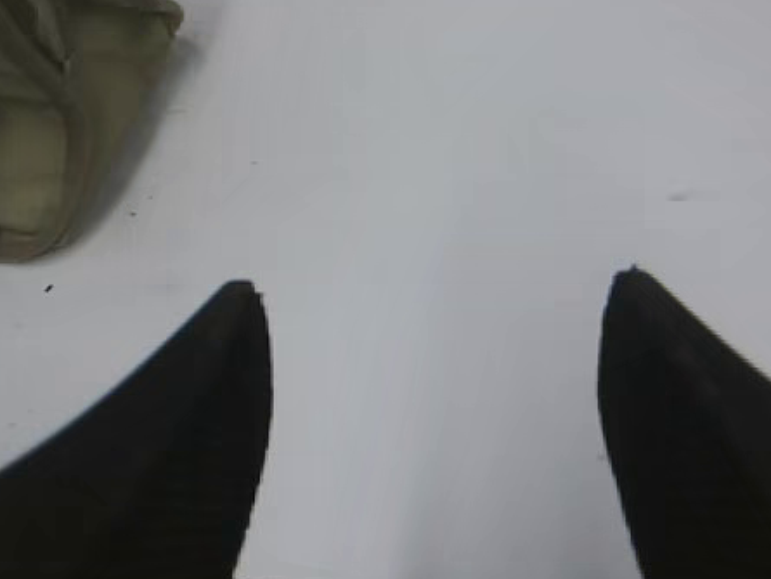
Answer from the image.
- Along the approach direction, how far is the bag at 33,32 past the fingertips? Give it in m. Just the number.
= 0.200
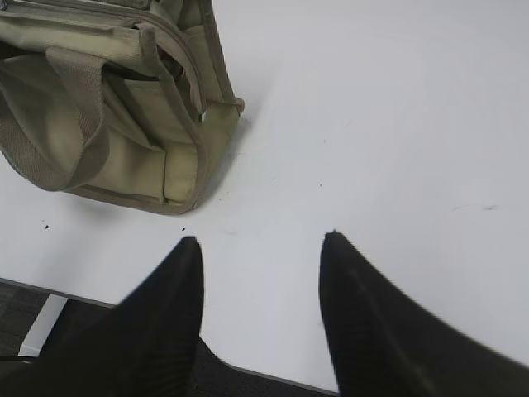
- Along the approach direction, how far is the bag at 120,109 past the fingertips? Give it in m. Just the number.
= 0.208
